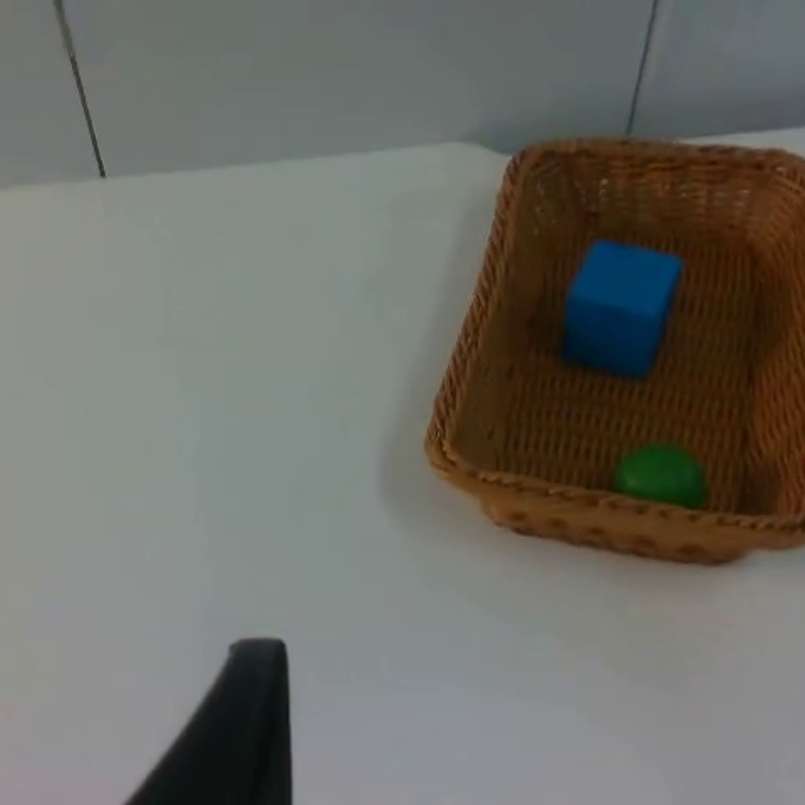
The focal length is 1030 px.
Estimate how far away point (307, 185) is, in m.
0.76
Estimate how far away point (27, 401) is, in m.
0.64
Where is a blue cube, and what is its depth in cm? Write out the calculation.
Location: (621, 292)
Opposite edges: (599, 370), (634, 247)
Size in pixels = √((634 - 599)² + (370 - 247)²) = 128 px
True size ≈ 7.2 cm
Depth = focal length × true size / size in pixels = 1030 × 7.2 / 128 = 57.9 cm
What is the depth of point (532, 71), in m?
0.74
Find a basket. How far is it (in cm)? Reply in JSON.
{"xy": [532, 431], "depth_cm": 58.3}
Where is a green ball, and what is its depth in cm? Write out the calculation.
Location: (663, 473)
Opposite edges: (620, 465), (705, 481)
Size in pixels = √((705 - 620)² + (481 - 465)²) = 86 px
True size ≈ 4.1 cm
Depth = focal length × true size / size in pixels = 1030 × 4.1 / 86 = 49.1 cm
